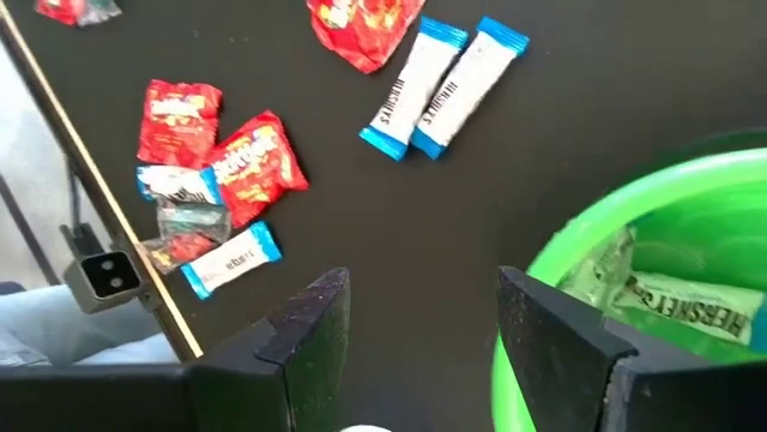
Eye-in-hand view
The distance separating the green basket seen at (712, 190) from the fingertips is 90 mm.
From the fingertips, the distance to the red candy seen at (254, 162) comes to 240 mm.
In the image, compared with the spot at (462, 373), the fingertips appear higher.
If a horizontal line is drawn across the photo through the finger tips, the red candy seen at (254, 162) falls above it.
